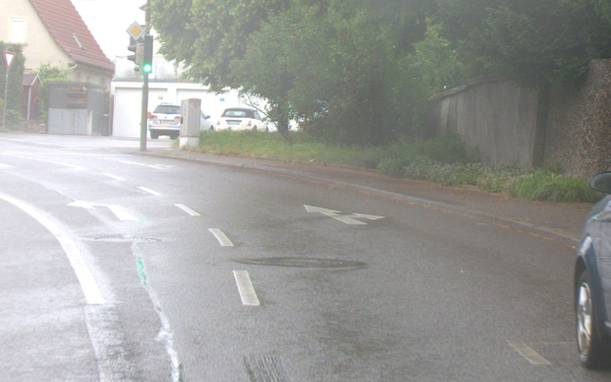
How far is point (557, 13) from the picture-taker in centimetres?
3536

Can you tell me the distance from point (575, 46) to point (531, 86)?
578cm

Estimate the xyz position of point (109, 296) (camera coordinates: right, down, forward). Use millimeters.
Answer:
(-1491, 799, 15308)

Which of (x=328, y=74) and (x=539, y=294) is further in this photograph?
(x=328, y=74)

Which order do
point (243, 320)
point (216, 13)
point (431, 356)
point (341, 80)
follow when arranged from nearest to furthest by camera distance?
1. point (431, 356)
2. point (243, 320)
3. point (341, 80)
4. point (216, 13)

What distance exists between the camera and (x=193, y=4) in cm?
6245

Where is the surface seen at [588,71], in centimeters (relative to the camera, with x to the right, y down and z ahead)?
(474, -198, 3373)

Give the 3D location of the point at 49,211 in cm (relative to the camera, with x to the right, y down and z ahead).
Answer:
(-337, 27, 2637)

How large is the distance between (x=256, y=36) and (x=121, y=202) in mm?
31608

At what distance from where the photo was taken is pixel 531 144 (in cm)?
3944

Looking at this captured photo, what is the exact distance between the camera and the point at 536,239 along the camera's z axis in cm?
2234

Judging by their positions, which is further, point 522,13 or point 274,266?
point 522,13

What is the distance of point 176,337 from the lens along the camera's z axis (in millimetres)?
12910

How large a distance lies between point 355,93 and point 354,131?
1.05m

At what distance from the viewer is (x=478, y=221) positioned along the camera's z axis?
25.8 metres

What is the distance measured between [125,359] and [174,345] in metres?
0.73

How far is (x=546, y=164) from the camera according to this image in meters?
37.3

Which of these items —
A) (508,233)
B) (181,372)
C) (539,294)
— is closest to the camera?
(181,372)

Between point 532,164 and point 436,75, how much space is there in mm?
14272

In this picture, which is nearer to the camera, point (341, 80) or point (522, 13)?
point (522, 13)

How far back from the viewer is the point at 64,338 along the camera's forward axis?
41.4 ft

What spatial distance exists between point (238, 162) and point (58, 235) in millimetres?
25396

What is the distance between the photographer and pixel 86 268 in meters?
17.5
